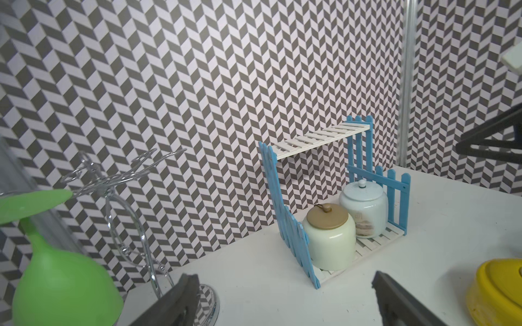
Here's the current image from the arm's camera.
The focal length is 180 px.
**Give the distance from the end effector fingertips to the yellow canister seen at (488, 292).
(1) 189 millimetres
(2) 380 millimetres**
2

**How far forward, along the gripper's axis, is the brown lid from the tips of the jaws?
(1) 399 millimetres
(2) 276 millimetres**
2

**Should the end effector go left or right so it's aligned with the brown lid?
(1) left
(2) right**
2

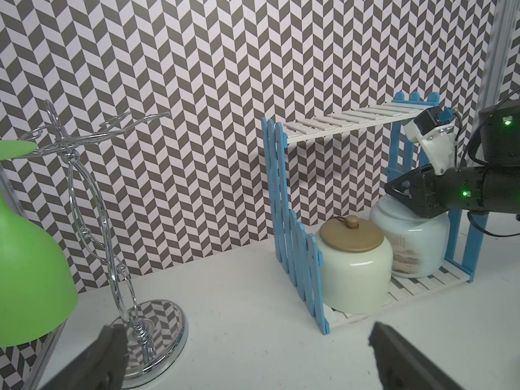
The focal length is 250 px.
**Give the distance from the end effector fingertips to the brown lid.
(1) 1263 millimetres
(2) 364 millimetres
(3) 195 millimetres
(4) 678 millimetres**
2

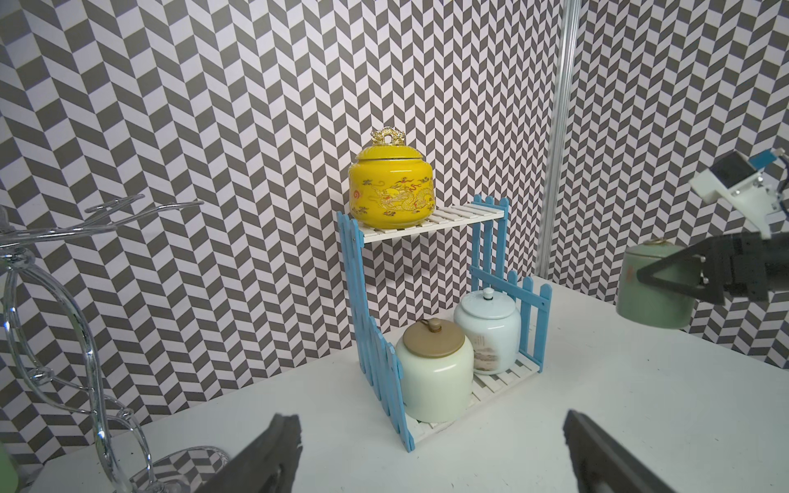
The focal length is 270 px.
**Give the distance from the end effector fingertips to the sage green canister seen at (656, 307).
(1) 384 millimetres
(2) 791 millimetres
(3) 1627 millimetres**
1

